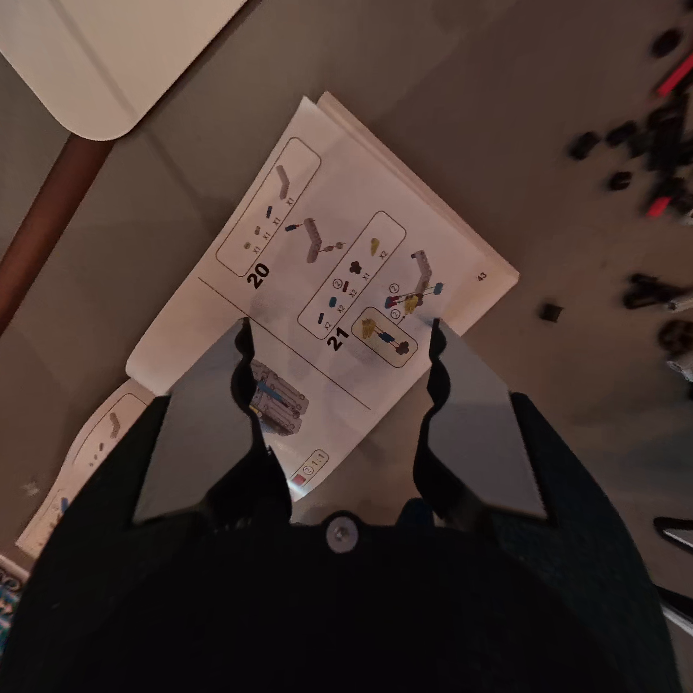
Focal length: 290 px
Tell me if the spot at (16, 537) is farther away than the spot at (123, 81). Reply YES or NO. -> YES.
As seen in the photo, which lies farther from the camera: the spot at (232, 576) or the spot at (49, 114)? -> The spot at (49, 114).
quick q: the spot at (229, 297) under 0.1 metres from the cam? Reply YES or NO. -> NO.
Please report the distance between the lens and the spot at (547, 326). Round it. -> About 0.15 metres.
Based on this photo, what's the distance between the spot at (16, 537) and the spot at (123, 81)? Round it. -> About 0.31 metres.
What is the distance between the camera and the spot at (89, 108)? Round it. -> About 0.14 metres.
